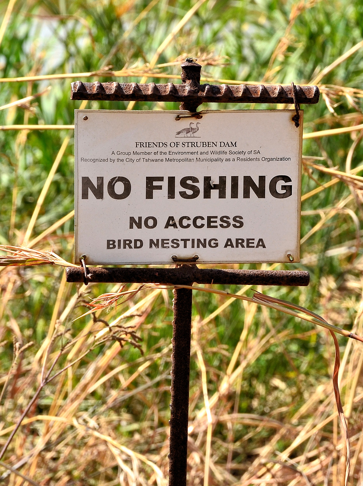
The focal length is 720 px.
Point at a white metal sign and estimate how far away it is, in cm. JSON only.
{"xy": [187, 187], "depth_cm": 97.0}
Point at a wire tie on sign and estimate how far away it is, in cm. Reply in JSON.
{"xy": [296, 106], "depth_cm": 95.8}
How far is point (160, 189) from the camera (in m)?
0.97
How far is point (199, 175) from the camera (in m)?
0.97
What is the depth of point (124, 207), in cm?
96.7
